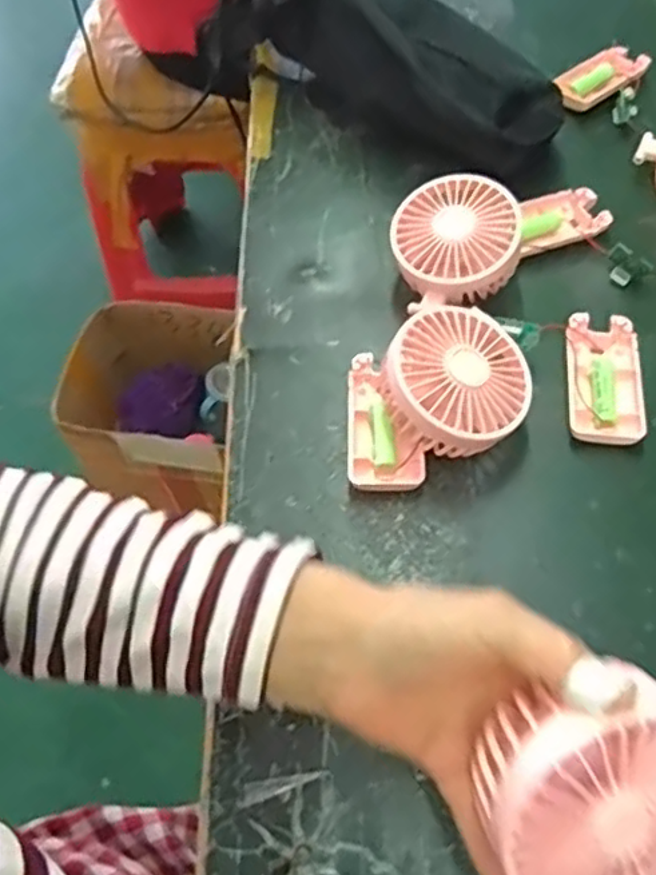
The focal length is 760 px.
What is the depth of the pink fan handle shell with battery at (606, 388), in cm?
49.6
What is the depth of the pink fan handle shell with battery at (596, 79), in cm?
66.9
